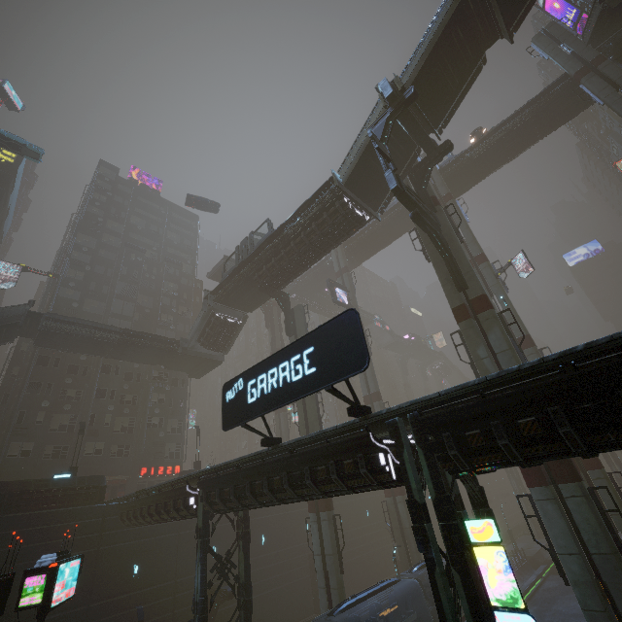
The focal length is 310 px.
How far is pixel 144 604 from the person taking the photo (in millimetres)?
23406

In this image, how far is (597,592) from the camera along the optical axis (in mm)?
12586

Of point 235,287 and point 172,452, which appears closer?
point 235,287

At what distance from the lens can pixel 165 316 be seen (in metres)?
46.4

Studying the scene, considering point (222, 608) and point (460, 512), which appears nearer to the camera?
point (460, 512)

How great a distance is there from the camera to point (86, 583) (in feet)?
71.8

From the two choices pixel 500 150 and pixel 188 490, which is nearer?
pixel 188 490

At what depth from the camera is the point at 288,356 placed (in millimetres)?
11109

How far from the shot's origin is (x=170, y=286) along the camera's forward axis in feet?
162

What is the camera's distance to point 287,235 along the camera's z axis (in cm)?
2653

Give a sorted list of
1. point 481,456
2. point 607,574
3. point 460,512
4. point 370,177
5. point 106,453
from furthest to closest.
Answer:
point 106,453
point 370,177
point 607,574
point 460,512
point 481,456

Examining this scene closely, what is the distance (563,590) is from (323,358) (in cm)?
4165

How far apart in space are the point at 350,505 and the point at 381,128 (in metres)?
43.4

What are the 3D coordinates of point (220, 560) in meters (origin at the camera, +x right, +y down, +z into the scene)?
(-4.81, 13.20, 16.47)

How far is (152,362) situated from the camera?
1444 inches

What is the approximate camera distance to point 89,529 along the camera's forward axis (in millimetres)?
23094

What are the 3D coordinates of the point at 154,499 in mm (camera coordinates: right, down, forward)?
(-10346, 12396, 20500)

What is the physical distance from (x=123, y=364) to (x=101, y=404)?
5349mm

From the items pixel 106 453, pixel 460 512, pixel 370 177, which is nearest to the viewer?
pixel 460 512

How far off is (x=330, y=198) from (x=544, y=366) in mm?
19187

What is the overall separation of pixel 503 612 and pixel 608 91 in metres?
38.2

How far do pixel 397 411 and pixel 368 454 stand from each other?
2044 mm

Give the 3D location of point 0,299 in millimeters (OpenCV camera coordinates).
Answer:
(-72636, -2614, 72750)
